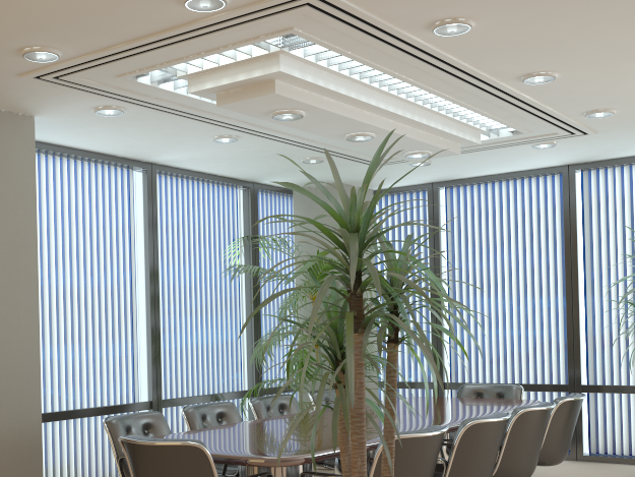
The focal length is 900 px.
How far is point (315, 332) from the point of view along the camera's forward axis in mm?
2925

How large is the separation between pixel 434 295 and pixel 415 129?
358 cm

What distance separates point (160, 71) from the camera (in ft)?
19.1

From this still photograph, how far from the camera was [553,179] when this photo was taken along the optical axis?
9817 mm

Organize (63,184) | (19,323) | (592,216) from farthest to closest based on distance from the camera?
(592,216), (63,184), (19,323)

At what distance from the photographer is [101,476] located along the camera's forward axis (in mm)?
7765

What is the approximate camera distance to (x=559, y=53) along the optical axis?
5.66 m

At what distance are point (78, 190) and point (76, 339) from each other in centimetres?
131

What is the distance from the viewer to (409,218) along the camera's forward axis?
10632 mm

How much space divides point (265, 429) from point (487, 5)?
118 inches

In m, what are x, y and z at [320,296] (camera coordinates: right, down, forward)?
(0.01, 0.17, 2.65)

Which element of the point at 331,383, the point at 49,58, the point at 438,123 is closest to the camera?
the point at 331,383

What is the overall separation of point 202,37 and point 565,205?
5.65 metres

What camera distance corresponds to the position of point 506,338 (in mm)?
9958

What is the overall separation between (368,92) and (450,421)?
2.35 m

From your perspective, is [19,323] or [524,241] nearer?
[19,323]

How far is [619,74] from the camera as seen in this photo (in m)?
6.21

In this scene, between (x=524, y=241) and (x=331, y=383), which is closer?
(x=331, y=383)

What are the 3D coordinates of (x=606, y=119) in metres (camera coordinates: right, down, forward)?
(2.30, -0.93, 7.54)

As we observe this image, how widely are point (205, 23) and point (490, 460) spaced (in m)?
3.13

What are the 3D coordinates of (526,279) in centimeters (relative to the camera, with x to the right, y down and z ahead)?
(224, 45, 989)

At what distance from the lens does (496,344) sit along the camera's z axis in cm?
1001

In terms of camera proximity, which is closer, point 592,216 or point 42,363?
point 42,363
